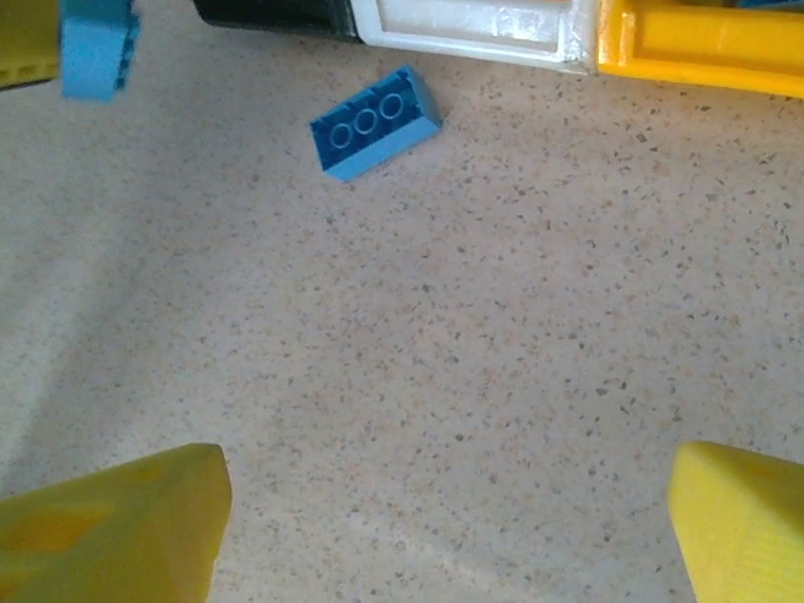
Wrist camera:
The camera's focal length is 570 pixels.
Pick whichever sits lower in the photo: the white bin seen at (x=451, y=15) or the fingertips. The fingertips are lower in the photo.
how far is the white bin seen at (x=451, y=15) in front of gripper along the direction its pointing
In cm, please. About 21 centimeters, forward only.
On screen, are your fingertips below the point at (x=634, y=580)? No.
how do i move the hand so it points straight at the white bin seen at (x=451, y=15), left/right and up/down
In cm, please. 0 centimeters right and 6 centimeters up, then it's aligned.
